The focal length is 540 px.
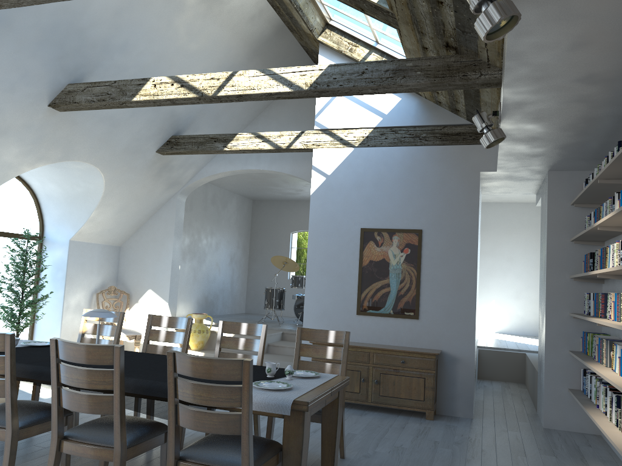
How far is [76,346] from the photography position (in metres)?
2.88

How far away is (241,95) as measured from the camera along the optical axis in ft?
16.6

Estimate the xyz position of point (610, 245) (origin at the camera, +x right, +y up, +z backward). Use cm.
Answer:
(247, -10, -444)

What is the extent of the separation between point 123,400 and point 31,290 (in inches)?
217

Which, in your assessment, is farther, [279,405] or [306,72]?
[306,72]

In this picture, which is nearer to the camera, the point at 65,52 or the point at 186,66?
the point at 65,52

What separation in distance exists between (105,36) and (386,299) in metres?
4.18

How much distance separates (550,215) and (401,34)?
8.60 feet

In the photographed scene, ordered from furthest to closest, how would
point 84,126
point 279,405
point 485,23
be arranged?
1. point 84,126
2. point 279,405
3. point 485,23

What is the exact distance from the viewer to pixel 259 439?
9.84 ft

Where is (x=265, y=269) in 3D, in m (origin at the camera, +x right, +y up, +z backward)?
(-1.18, -0.93, -13.83)

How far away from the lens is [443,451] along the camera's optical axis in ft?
15.4

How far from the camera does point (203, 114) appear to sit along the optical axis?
7626 mm

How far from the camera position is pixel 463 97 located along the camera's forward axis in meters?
5.58

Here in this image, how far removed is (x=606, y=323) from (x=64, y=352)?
3.65 m

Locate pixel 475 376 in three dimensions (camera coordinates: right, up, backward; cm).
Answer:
(218, -190, -712)

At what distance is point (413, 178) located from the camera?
21.0 feet

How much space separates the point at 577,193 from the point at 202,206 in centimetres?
785

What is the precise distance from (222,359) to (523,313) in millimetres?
10590

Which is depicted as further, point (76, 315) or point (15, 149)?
point (76, 315)

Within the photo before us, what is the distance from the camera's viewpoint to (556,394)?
5.70 m

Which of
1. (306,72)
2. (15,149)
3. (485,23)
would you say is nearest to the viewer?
(485,23)

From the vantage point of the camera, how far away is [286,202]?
13.8 m
